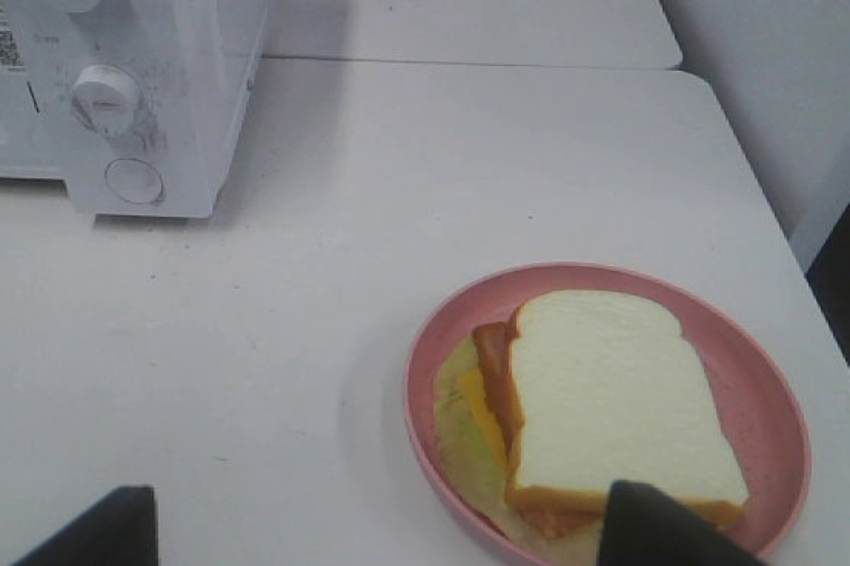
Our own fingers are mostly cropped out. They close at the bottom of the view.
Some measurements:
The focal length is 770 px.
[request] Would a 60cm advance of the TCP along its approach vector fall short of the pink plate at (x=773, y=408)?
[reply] Nope.
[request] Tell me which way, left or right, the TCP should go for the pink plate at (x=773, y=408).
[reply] Right.
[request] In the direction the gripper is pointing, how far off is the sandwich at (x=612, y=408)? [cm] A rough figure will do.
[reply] 24cm.
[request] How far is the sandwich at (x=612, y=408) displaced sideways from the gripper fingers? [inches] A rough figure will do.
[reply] Right by 5in.
